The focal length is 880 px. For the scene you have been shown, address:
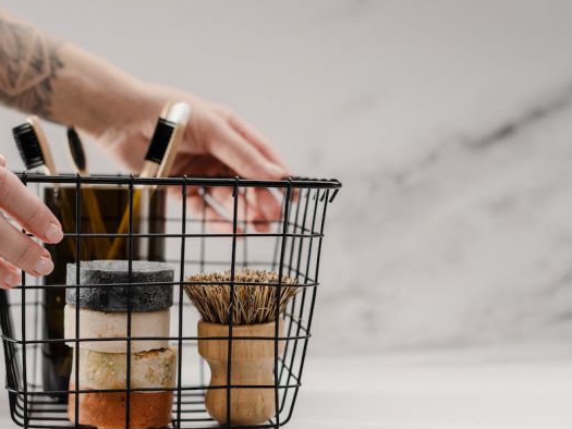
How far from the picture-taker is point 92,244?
73 centimetres

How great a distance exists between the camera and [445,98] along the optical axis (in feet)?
3.69

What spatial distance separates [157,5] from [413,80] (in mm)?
332

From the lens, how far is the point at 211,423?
0.71m

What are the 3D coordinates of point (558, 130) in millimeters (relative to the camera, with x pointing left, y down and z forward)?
(-346, -108, 1139)

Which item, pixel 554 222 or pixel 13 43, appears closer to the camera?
pixel 13 43

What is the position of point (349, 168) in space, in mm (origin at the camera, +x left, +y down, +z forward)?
(-80, -58, 1117)

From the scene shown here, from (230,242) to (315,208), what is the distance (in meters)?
0.39

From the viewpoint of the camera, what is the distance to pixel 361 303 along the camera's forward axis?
1.11 m

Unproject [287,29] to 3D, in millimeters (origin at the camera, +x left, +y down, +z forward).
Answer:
(-1, -229, 1093)

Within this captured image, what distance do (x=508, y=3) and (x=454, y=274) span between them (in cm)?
35

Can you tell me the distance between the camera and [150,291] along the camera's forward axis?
2.09 feet

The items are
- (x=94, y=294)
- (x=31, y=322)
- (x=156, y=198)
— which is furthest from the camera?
(x=31, y=322)

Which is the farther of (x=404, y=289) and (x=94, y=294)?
(x=404, y=289)

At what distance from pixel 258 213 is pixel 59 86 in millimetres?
251

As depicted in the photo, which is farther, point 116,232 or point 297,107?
point 297,107

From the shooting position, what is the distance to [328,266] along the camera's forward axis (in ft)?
3.67

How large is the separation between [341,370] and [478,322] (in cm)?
23

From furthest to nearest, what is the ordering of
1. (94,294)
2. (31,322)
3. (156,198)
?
(31,322) → (156,198) → (94,294)

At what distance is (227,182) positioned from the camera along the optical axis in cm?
62

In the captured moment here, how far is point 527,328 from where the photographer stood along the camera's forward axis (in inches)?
43.8

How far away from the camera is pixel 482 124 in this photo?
1133 millimetres

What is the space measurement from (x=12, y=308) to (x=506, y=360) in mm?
585
